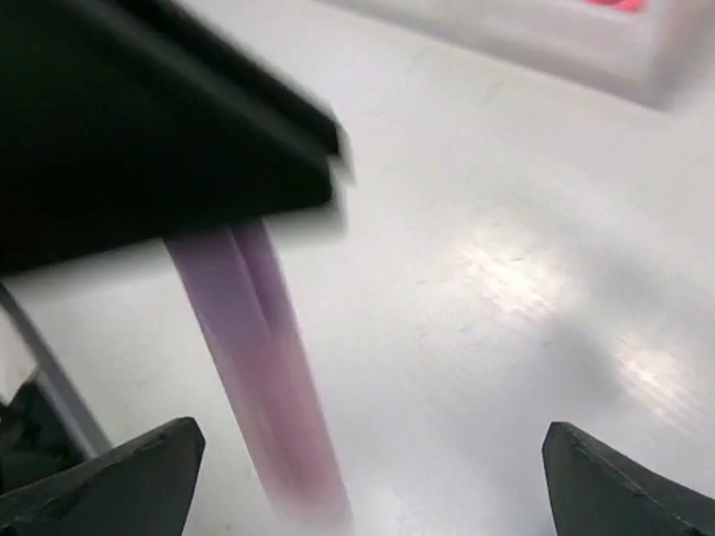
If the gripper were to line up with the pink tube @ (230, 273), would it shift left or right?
Left

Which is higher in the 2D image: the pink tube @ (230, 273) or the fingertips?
The pink tube @ (230, 273)

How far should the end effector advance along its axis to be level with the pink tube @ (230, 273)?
Around 0.028 m

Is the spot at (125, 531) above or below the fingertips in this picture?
Below

